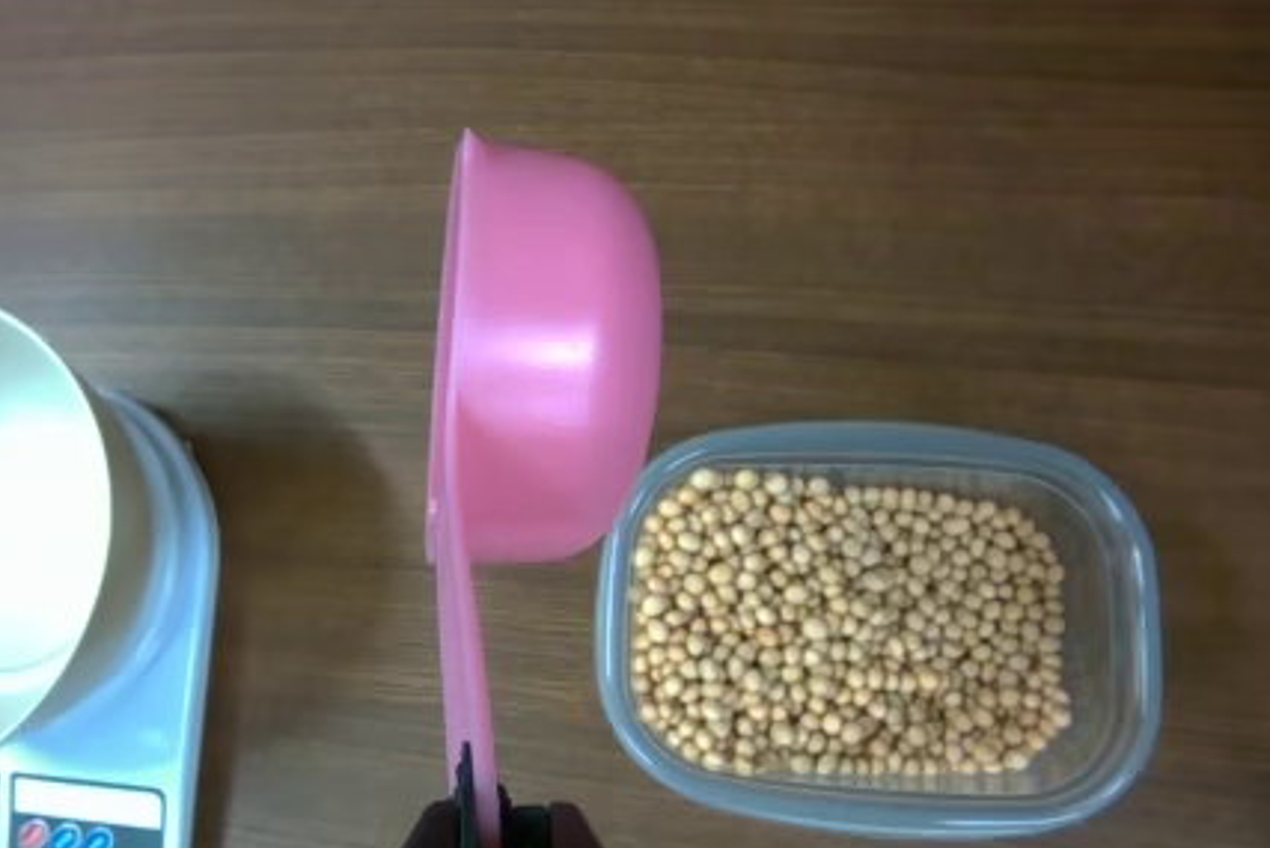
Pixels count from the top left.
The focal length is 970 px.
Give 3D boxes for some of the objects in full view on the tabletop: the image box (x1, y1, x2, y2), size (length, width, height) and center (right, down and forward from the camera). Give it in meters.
- clear plastic container: [598, 423, 1163, 839]; [0.159, 0.121, 0.073]; [0.071, 0.068, 0.329] m

